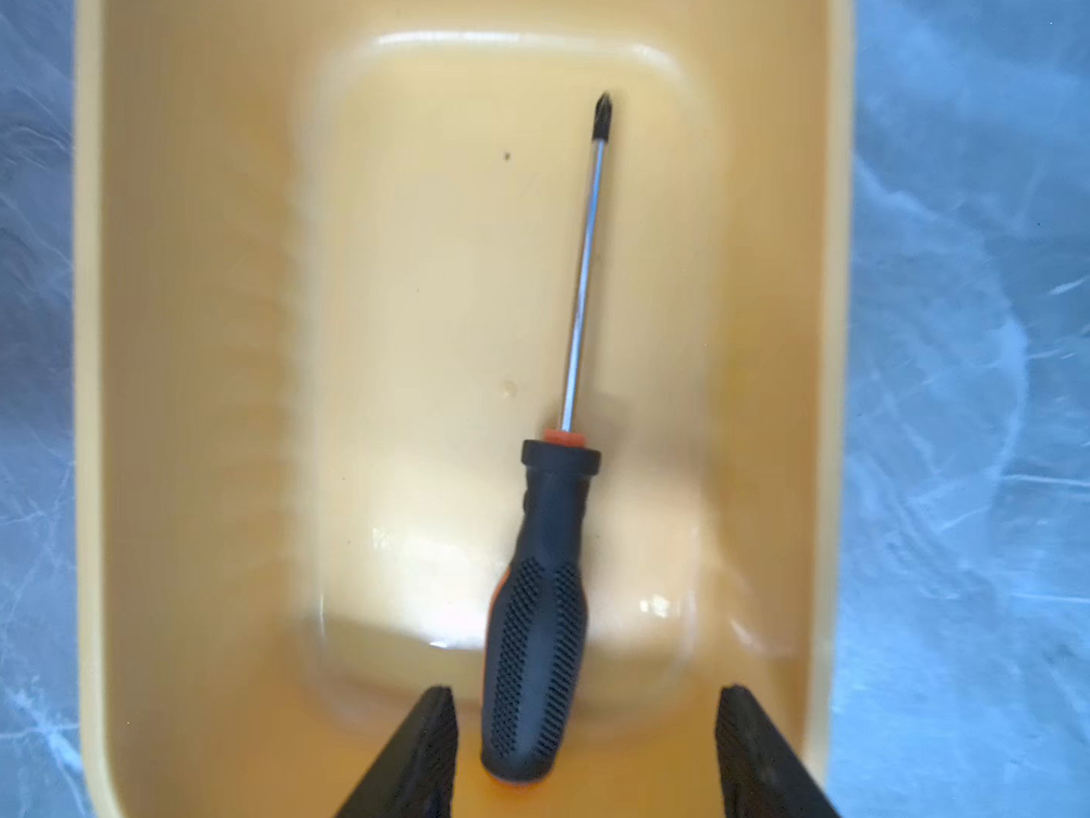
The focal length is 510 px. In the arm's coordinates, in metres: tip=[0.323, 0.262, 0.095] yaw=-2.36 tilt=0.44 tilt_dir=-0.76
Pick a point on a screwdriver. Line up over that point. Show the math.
Screwdriver: at (540, 611)
Spot straight below the gripper: (598, 571)
Gap right in the image ≈ -0.017 m
Gap up in the image ≈ -0.003 m
Image right, in the arm's axes = (cos(yaw), sin(yaw)) = (cos(-2.36), sin(-2.36)) = (-0.710, -0.704)
Image up, in the arm's axes = (-sin(yaw), cos(yaw)) = (0.704, -0.710)
Move = gap right · image right + gap up · image up = -0.017 · (-0.710, -0.704) + (-0.003) · (0.704, -0.710) = (0.010, 0.014) m
New position = tip + move = (0.323, 0.262) + (0.010, 0.014) = (0.333, 0.276) m
Distance to move = √(0.010² + 0.014²) = 0.017 m
Already lined up (within 0.02 m)? 0.017 < 0.02, so yes
